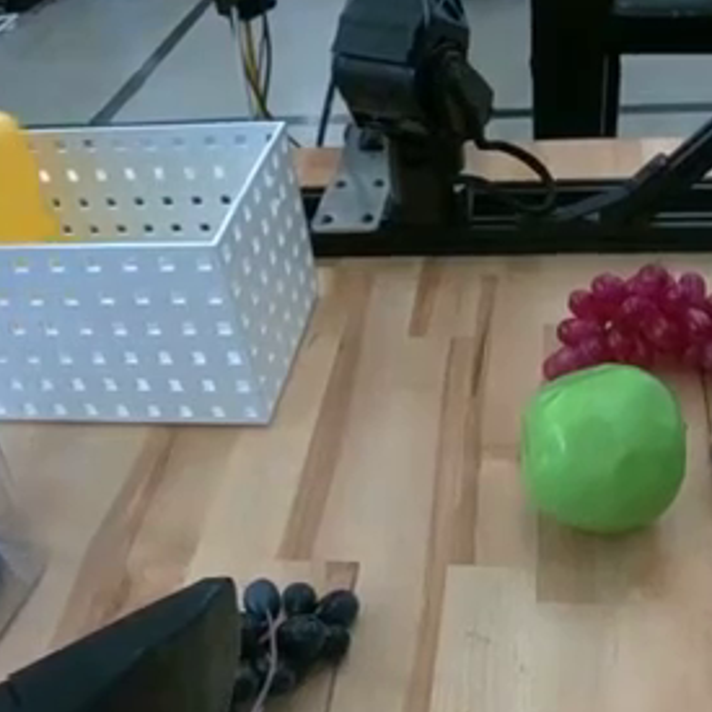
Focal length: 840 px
From where the picture was taken, the green apple is about 37.3 cm away.
The physical width of the green apple comes out to 7.5 cm.
